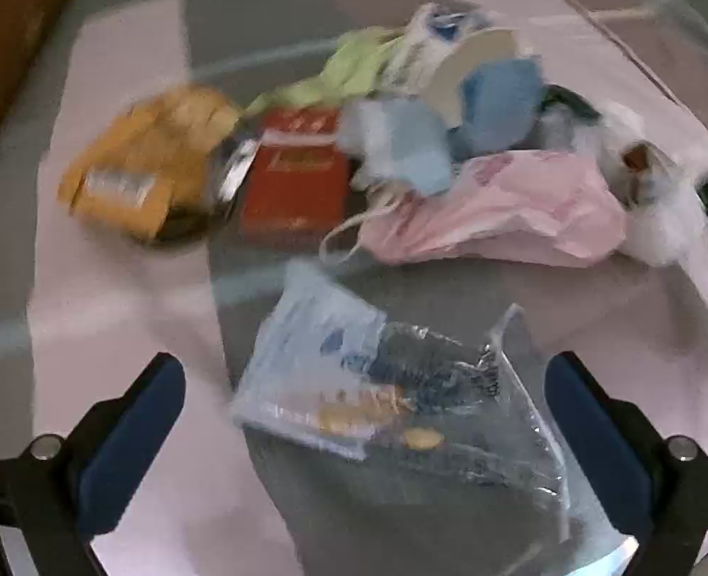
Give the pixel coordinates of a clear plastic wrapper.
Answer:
(418,416)

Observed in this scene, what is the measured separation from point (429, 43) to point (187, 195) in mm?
221

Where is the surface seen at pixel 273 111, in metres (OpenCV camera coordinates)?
(-0.054, -0.114, 0.268)

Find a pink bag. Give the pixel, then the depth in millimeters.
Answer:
[510,209], 191 millimeters

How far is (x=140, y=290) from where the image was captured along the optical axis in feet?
0.761

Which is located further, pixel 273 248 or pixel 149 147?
pixel 273 248

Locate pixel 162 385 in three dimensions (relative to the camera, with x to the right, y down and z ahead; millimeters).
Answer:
(-47, 25, 99)

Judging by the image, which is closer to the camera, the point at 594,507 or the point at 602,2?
the point at 594,507

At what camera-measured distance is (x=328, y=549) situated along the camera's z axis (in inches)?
6.87

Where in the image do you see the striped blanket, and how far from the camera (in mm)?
(110,315), 224 mm

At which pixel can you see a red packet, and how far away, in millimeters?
(296,173), 243 millimeters

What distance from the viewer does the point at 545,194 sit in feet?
0.599

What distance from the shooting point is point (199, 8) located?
1.219 ft

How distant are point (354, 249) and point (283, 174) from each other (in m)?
0.059

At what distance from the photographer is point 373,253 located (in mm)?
219

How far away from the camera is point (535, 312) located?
22.5 cm

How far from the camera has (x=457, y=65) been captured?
0.740ft

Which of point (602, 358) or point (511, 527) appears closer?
point (511, 527)

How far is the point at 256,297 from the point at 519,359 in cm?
14.2

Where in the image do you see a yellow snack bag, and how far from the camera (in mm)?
(145, 173), 196 mm

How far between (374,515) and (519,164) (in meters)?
0.176

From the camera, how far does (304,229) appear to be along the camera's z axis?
0.754 feet
